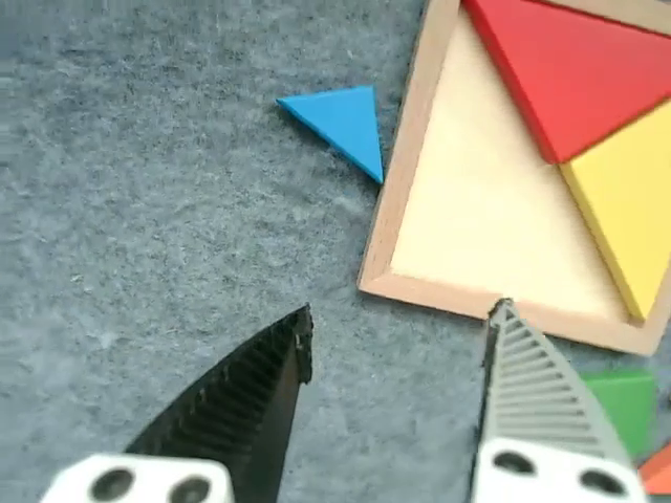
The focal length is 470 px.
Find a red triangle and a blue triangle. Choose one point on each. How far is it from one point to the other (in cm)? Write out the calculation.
Red triangle: at (581, 73), depth ~ 16.4 cm
Blue triangle: at (341, 115), depth ~ 16.6 cm
Difference across the image ~ 8.4 cm
Depth difference = 16.6 - 16.4 = 0.2 cm
Distance = sqrt(difference across the image**2 + depth difference**2) = sqrt(8.4**2 + 0.2**2) = 8.4 cm
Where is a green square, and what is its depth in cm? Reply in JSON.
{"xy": [625, 393], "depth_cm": 18.7}
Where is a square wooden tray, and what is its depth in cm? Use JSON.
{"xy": [478, 224], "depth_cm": 18.0}
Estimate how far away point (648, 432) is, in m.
0.191
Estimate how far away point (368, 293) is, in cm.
18.6
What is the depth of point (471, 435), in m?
0.199
